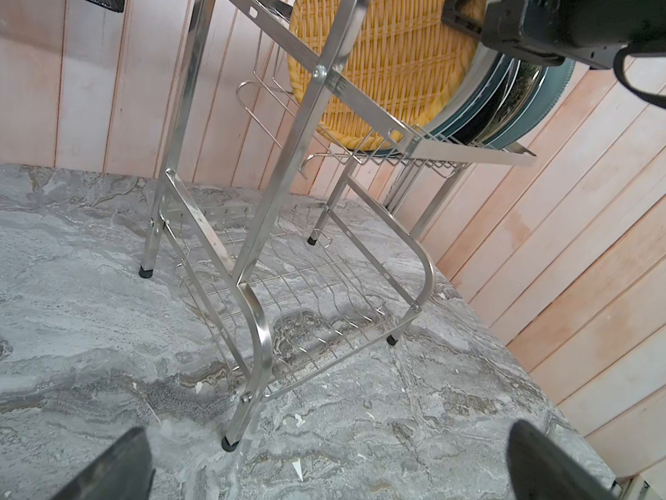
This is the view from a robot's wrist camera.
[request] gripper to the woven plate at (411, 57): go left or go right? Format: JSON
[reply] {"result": "right"}
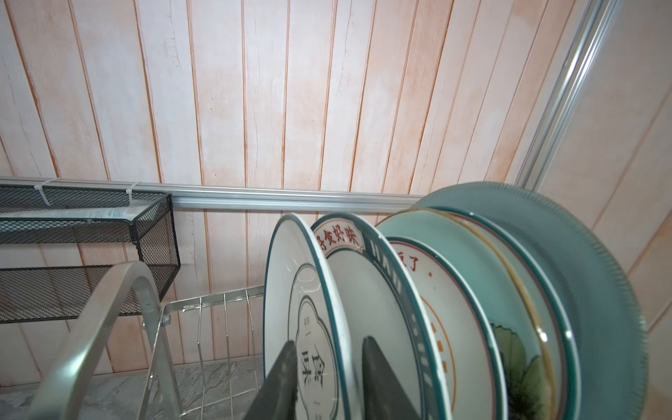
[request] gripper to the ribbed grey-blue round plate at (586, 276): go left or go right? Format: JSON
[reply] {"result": "right"}
